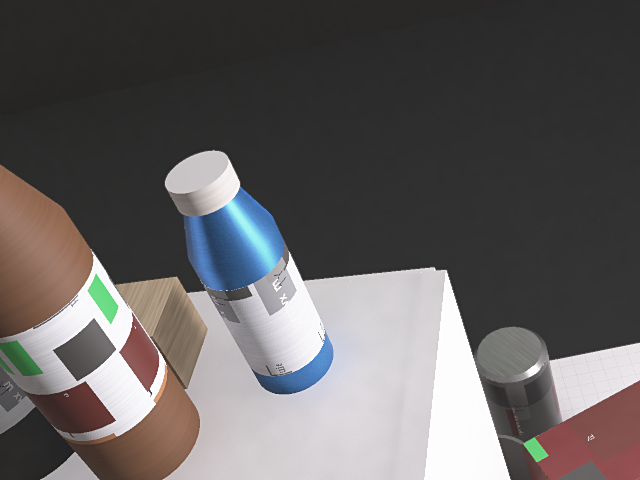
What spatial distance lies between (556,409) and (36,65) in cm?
331.7

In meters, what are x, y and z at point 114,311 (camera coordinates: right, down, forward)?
(-0.091, 0.032, 0.357)

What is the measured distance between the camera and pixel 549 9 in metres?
2.893

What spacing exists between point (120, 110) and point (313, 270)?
1.591m

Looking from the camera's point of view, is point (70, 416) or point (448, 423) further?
point (448, 423)

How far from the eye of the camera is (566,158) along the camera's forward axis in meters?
2.234

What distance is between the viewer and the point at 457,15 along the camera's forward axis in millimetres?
3086

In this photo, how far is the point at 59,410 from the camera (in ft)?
1.179

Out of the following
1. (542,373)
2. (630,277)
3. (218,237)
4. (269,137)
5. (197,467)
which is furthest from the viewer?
(269,137)

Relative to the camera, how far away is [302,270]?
223.6 centimetres

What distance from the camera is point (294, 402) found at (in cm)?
40.8

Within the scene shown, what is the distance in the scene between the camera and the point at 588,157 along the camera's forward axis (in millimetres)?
2207

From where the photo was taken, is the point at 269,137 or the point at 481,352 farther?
the point at 269,137

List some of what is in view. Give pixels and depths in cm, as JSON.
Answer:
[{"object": "bottle", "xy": [249, 275], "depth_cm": 36.3}]

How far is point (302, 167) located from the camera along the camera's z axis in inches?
103.58

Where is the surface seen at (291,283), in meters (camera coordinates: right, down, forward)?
(-0.014, 0.021, 0.382)

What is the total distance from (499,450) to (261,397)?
20.4 centimetres

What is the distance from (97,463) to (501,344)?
449 millimetres
